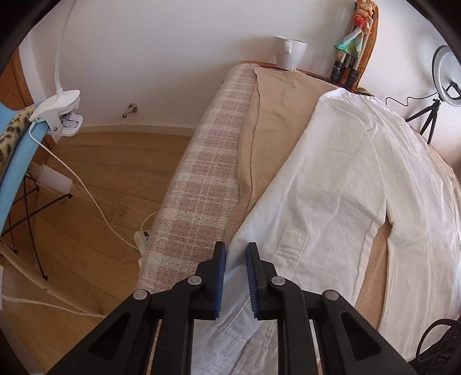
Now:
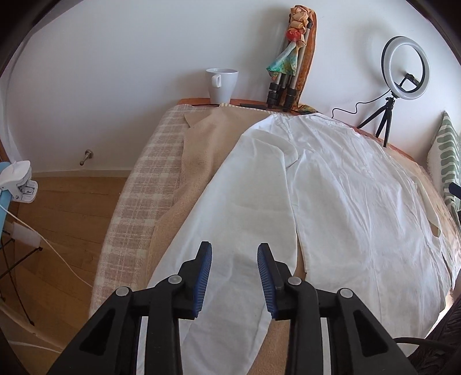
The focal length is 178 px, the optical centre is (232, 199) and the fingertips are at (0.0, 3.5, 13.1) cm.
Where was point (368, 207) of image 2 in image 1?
[422, 188]
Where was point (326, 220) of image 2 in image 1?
[398, 185]
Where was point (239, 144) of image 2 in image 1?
[320, 106]
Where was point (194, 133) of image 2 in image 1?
[269, 90]
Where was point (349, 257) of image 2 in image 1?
[416, 222]
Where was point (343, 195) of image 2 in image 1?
[408, 169]
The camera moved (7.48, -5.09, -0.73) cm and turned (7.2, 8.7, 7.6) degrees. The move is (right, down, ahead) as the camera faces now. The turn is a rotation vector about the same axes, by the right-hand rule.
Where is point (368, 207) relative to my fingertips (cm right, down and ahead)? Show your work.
Same point in image 1: (422, 188)
Lens distortion: too large to triangulate
Estimated depth ≈ 22.9 cm
Right of the camera ≈ 22.5 cm
Down from the camera ≈ 1.3 cm
Offset = (right, down, depth) - fingertips = (22.5, 1.3, 22.9) - (0.0, 3.5, 13.1) = (22.5, -2.2, 9.8) cm
Between the fingers? no
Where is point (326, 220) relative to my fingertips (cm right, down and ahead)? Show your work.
Same point in image 1: (398, 185)
Lens distortion: too large to triangulate
Estimated depth ≈ 20.1 cm
Right of the camera ≈ 11.8 cm
Down from the camera ≈ 2.7 cm
Offset = (right, down, depth) - fingertips = (11.8, 2.7, 20.1) - (0.0, 3.5, 13.1) = (11.8, -0.8, 7.0) cm
Between the fingers? no
